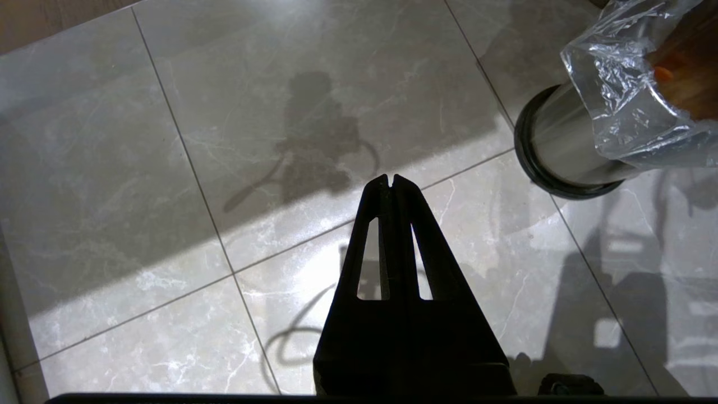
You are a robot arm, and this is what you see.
Seen from the camera, the surface at <403, 138> lies at a depth of 28.8 in.
Measured from the camera, the farther of the bag at <622, 106> and the surface at <285, 51> is the surface at <285, 51>.
Measured from the camera, the surface at <251, 112> is 29.2 in away.
Looking through the camera, the surface at <318, 268> is about 27.0 in away.
Of the surface at <587, 81> and the surface at <40, 171>, the more remote from the camera is the surface at <40, 171>.
